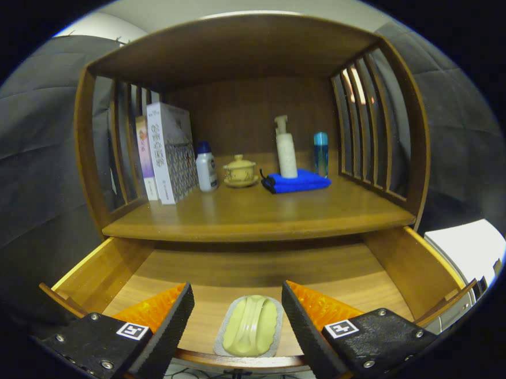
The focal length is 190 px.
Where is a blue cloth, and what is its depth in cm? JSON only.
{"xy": [297, 181], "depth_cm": 39.2}
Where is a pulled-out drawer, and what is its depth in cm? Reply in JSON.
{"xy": [259, 267], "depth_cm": 32.2}
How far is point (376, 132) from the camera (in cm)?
27.0
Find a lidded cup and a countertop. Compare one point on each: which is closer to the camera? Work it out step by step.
Lidded cup: at (240, 170), depth ~ 43.3 cm
Countertop: at (259, 212), depth ~ 30.4 cm
Depths: 30.4 < 43.3
Closer to the camera: countertop
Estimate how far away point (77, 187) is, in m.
0.65
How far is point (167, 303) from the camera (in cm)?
10.4
